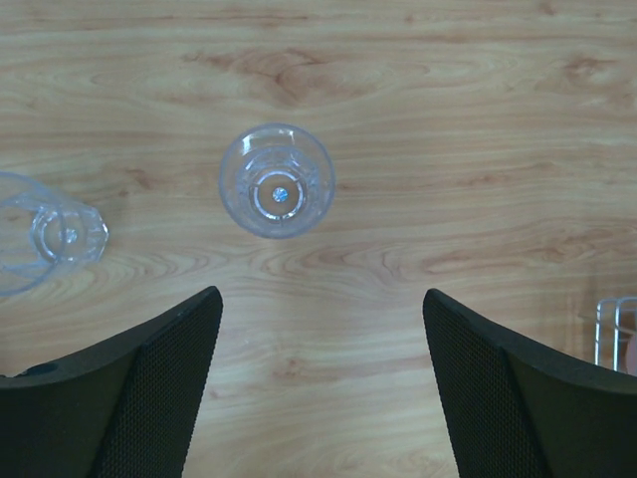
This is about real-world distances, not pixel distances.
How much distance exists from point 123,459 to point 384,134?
350mm

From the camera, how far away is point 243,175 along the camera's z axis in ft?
1.173

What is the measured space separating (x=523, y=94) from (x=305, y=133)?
0.228m

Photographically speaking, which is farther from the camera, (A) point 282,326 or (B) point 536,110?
(B) point 536,110

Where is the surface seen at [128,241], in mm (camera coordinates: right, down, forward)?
(-179, 0, 352)

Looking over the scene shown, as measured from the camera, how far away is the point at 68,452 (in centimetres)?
6.2

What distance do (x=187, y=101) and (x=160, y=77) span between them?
0.032 meters

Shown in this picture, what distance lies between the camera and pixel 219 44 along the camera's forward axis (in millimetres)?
361

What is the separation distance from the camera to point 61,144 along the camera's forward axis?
13.61 inches

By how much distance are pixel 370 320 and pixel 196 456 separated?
20.6 cm

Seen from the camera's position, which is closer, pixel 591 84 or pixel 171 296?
pixel 171 296

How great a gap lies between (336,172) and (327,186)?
16 millimetres

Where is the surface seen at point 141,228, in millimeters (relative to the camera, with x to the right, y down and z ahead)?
(-168, -12, 353)

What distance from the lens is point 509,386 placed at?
78mm

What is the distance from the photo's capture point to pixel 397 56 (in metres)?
0.380

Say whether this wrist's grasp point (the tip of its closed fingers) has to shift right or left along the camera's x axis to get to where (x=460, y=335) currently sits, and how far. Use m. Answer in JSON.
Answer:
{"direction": "right", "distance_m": 0.038}

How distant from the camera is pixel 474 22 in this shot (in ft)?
1.274

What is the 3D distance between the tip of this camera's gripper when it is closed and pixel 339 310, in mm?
229

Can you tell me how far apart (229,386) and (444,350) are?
0.292m

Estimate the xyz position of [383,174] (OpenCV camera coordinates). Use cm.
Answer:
(5.7, -6.5, 37.8)

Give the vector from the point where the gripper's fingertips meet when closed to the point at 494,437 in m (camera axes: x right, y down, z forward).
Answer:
(0.038, 0.023, -0.064)

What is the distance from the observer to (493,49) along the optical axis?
1.281 ft

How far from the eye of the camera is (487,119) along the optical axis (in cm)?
39.0

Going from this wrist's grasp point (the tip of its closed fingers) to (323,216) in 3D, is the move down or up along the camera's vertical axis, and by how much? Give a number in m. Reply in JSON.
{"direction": "up", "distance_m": 0.044}

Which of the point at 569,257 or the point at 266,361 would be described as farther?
the point at 569,257
